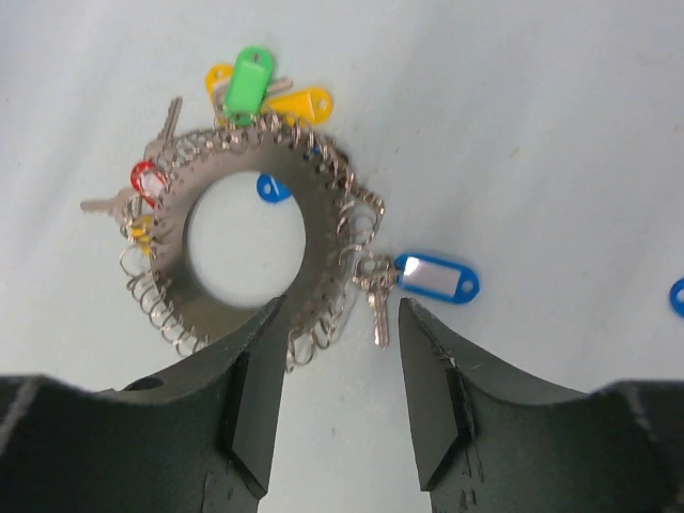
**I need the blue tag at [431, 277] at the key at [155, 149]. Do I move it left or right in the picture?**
left

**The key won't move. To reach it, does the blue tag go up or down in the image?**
up

